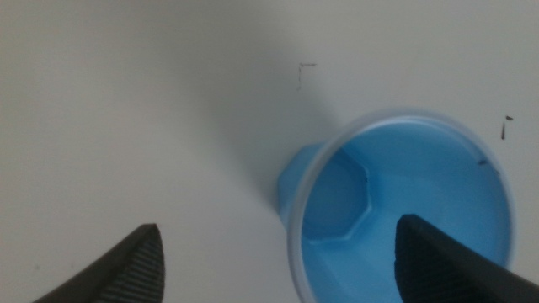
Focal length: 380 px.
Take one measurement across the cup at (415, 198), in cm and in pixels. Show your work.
Physical span ≈ 11.5 cm
Edge pixels: (287, 241), (499, 170)
Span in pixels = √((499 - 287)² + (241 - 170)²) = 224 px
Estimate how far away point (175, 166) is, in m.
0.166
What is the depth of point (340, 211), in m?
0.180
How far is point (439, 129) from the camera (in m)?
0.187
